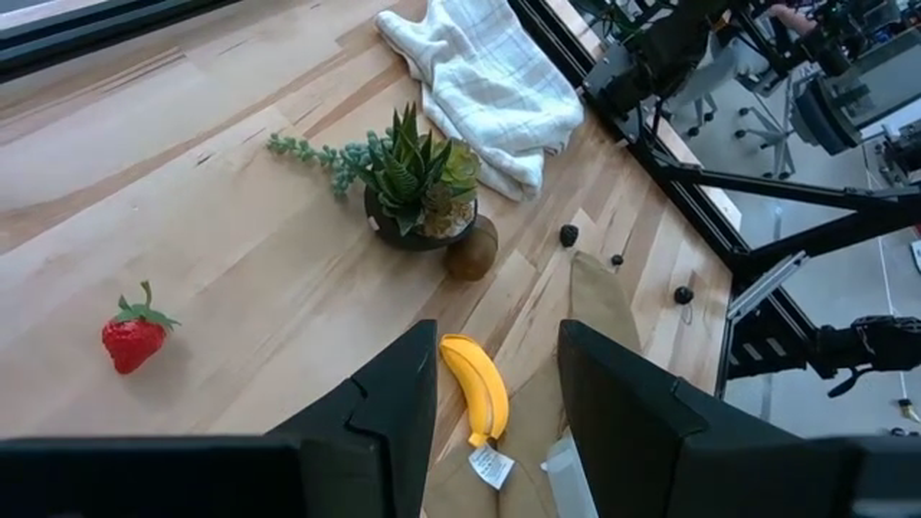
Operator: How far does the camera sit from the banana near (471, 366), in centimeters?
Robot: 40.5cm
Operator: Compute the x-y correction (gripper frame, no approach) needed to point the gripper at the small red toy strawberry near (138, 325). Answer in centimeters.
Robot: 20.8cm left / 7.6cm down
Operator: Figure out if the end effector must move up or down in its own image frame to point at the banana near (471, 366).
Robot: down
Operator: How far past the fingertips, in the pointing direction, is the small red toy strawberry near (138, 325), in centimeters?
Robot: 15.3cm
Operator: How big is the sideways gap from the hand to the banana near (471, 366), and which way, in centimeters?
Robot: 0.4cm left
